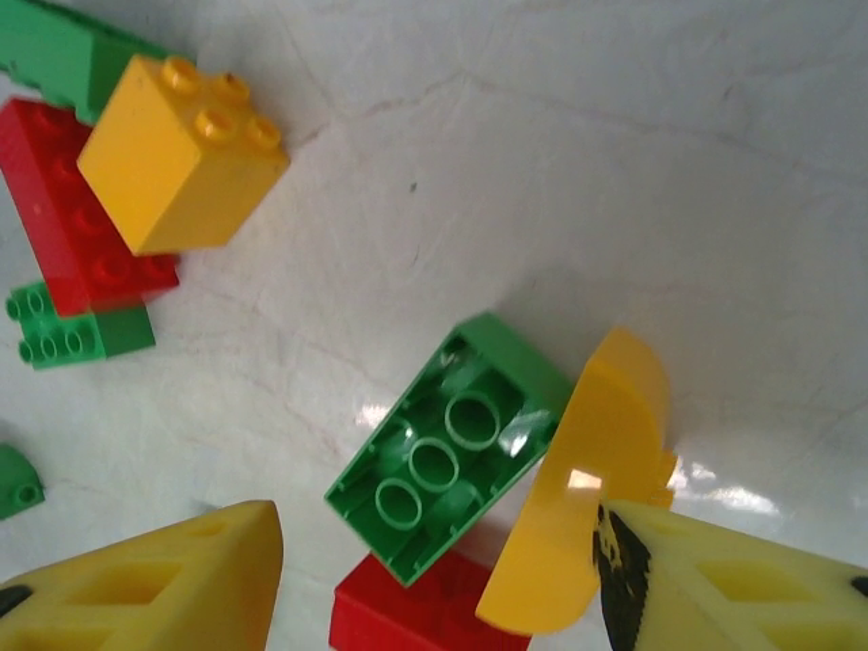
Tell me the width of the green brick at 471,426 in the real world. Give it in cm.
3.1
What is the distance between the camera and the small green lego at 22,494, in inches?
9.9
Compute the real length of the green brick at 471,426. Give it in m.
0.066
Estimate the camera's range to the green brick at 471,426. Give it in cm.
12.2
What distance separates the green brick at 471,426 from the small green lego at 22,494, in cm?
24.7
